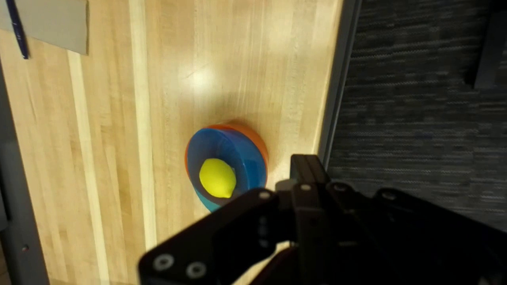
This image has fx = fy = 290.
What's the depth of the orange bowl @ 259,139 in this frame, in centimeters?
38.6 cm or so.
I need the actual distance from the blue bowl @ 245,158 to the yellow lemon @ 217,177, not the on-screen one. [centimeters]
Around 6.9 cm, point to point.
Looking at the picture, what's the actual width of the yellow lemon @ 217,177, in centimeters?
Maybe 5.3 cm.
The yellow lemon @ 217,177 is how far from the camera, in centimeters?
The camera is 38.1 cm from the yellow lemon @ 217,177.
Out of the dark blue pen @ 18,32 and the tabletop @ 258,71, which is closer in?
Should be the tabletop.
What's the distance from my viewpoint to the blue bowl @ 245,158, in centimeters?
Roughly 33.1 cm.
